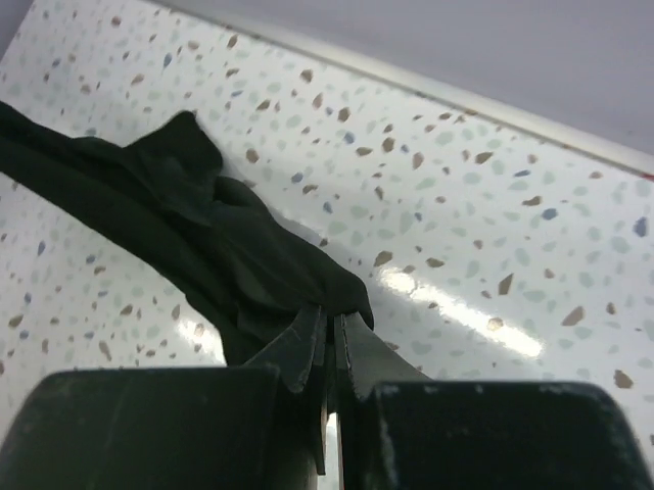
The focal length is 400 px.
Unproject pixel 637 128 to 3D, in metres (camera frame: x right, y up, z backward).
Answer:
(0.325, 0.133, -0.427)

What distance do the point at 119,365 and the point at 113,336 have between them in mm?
40

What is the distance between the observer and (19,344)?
56.0 centimetres

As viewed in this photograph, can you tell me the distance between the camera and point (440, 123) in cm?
47.9

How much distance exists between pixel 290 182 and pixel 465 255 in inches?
9.05

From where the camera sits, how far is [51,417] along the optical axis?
0.032 m

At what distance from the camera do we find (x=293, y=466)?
6.0 cm

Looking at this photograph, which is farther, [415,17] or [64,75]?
[64,75]

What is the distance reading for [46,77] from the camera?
62.3cm

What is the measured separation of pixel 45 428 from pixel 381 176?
472mm

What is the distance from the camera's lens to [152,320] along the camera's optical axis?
0.522 m

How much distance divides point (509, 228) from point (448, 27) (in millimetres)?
261

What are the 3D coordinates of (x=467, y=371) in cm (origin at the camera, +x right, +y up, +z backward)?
(14.3, -13.0, -43.3)

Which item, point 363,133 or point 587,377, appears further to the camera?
point 363,133

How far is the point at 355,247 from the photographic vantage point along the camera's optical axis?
0.479m

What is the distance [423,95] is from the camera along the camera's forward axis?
1.605ft

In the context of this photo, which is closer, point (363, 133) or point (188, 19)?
point (363, 133)
